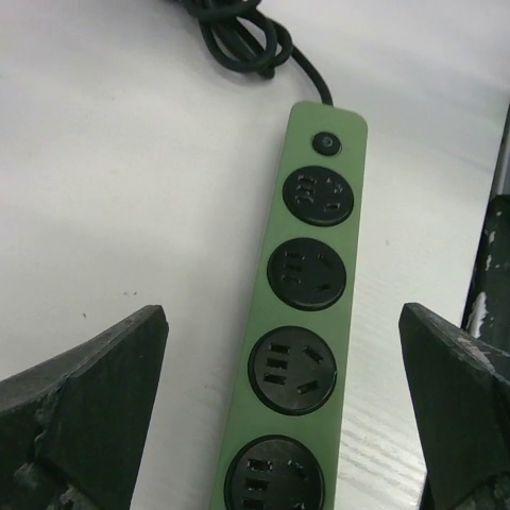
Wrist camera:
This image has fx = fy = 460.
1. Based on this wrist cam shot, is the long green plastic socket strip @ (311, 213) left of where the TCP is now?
Nope.
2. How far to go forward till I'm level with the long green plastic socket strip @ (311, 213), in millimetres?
79 millimetres.
